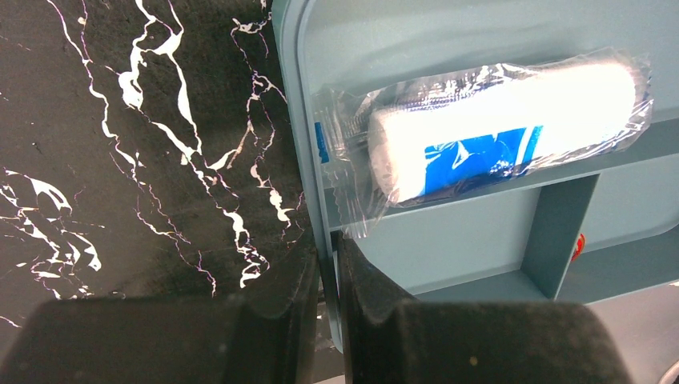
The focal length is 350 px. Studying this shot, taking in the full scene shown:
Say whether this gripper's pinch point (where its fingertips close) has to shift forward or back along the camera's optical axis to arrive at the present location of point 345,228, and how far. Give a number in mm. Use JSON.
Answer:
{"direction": "back", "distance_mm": 39}

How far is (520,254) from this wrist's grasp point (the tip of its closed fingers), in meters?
0.101

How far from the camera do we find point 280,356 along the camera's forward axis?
5.3 cm

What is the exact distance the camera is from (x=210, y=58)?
7.65 inches

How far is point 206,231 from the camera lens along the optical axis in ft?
0.831

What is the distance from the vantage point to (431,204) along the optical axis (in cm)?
11.0

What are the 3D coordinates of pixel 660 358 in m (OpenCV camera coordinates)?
(0.506, 0.252, 0.531)

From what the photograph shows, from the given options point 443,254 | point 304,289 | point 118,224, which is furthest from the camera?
point 118,224

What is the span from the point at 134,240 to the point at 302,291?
21.2 cm

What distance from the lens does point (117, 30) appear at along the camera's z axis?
0.178 metres

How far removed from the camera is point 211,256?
265 mm

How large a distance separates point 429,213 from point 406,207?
3.9cm

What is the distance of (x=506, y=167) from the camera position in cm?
10.8

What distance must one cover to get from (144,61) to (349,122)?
14.3 centimetres

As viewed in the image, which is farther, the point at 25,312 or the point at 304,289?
the point at 25,312

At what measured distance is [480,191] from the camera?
0.372 feet

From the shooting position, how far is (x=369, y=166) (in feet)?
0.359

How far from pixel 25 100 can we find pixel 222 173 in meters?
0.111

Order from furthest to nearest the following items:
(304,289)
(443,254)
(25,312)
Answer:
(25,312) > (443,254) > (304,289)

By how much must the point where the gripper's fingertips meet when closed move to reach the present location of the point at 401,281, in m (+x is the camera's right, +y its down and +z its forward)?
(0.036, 0.024, 0.019)

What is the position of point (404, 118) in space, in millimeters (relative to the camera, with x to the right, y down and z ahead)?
(21, -22, 101)

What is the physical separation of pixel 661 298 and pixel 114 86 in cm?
61.5

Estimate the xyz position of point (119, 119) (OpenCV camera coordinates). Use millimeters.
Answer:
(-125, -44, 201)

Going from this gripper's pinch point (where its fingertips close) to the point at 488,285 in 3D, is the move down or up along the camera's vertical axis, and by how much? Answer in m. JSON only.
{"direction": "down", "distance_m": 0.029}

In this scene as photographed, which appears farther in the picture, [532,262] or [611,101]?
[532,262]

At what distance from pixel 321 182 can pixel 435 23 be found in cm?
6.2

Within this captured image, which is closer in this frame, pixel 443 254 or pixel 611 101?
pixel 611 101
